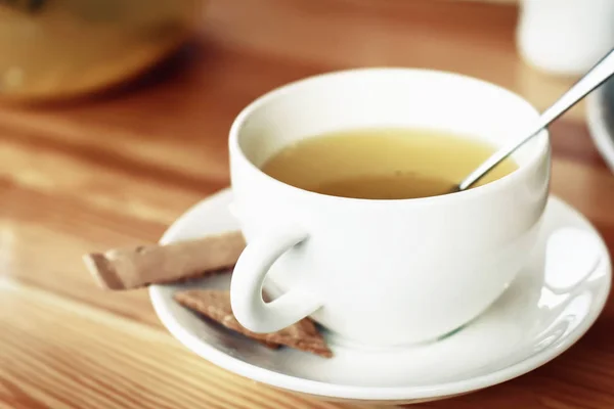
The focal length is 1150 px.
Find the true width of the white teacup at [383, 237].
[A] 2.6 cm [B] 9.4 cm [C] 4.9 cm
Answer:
[B]
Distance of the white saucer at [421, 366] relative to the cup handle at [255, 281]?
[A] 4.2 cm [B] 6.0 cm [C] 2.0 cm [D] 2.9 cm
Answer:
[B]
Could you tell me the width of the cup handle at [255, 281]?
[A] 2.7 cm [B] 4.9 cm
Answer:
[A]
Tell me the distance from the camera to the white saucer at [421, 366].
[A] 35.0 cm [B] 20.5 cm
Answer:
[A]
